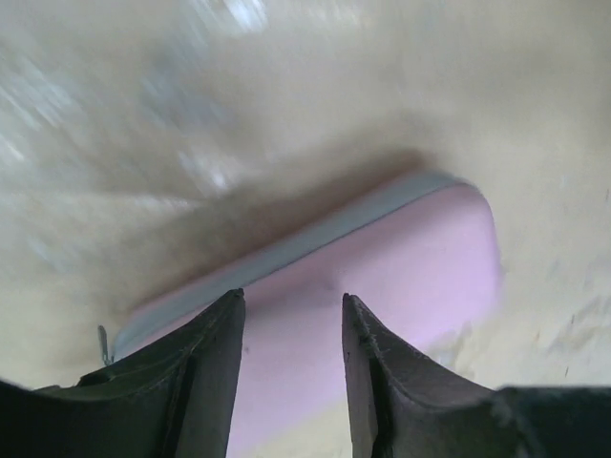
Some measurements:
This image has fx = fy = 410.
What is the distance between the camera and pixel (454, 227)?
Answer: 0.171 m.
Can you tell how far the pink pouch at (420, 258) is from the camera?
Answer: 0.170 m.
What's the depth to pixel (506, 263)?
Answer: 0.279 m.
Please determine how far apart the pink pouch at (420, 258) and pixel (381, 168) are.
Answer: 0.048 m.
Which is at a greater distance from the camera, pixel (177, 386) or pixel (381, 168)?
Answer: Pixel (381, 168).
